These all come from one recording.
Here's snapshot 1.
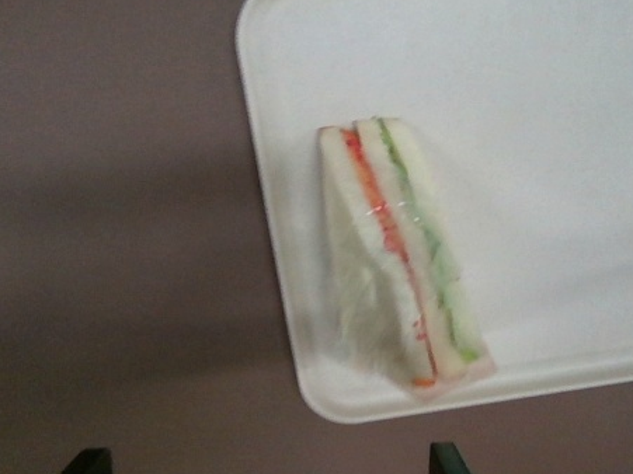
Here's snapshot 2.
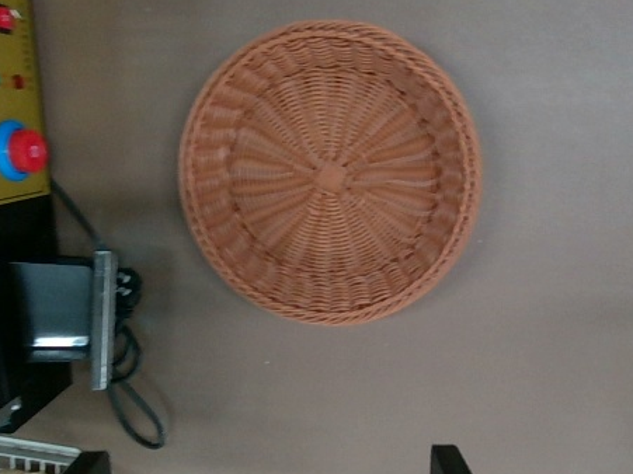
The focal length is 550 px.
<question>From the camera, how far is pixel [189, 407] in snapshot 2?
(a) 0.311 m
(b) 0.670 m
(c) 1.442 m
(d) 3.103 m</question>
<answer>b</answer>
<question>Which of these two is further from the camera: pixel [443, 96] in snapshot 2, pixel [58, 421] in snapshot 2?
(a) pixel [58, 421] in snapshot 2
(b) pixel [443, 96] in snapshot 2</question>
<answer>a</answer>
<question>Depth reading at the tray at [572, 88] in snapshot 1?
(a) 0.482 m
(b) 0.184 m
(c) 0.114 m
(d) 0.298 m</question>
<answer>d</answer>
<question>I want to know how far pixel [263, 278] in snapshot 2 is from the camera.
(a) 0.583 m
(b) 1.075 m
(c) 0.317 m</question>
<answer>a</answer>
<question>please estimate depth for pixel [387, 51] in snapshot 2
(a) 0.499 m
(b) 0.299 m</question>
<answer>a</answer>
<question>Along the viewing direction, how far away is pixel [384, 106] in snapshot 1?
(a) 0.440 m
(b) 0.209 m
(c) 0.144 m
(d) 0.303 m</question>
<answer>d</answer>
